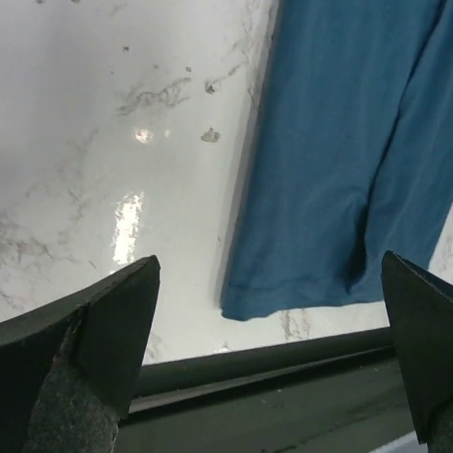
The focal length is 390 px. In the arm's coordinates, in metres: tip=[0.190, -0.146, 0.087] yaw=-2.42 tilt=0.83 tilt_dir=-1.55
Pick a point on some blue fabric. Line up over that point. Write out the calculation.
Blue fabric: pixel (384, 60)
Spot straight below the gripper: (182, 216)
Error right in the picture ~ 0.142 m
Error up in the picture ~ 0.087 m
Picture right, in the arm's axes = (cos(yaw), sin(yaw)) = (cos(-2.42), sin(-2.42)) = (-0.751, -0.661)
Picture up, in the arm's axes = (-sin(yaw), cos(yaw)) = (0.661, -0.751)
Move = error right * picture right + error up * picture up = 0.142 * (-0.751, -0.661) + 0.087 * (0.661, -0.751) = (-0.049, -0.159) m
Goal = tip + move = (0.190, -0.146) + (-0.049, -0.159) = (0.141, -0.305) m
Length of the move = sqrt((-0.049)**2 + (-0.159)**2) = 0.166 m
Lined up to begin with (within 0.02 m)? 0.166 >= 0.02, so no
